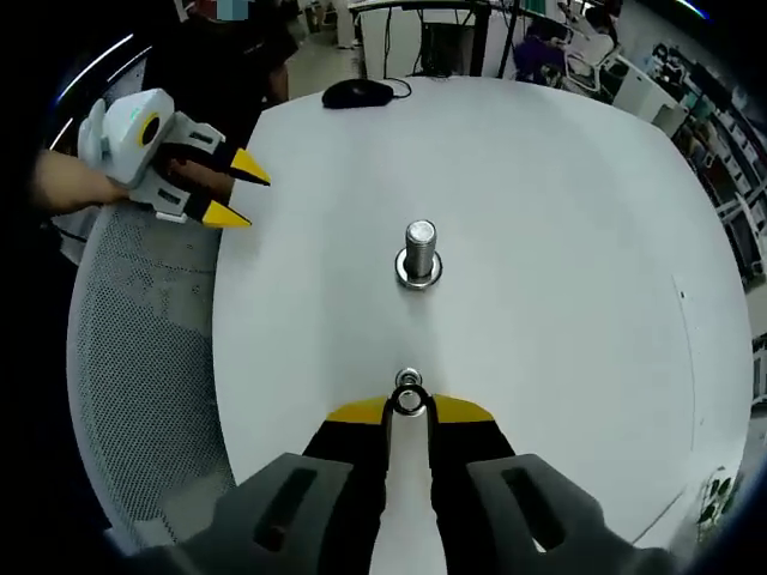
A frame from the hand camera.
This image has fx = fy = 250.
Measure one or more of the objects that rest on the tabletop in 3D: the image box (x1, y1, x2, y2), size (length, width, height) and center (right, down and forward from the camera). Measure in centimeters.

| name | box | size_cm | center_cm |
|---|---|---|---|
| silver metal bolt | [395, 219, 442, 290] | [3.6, 2.9, 7.0] | [2.5, -1.9, 18.2] |

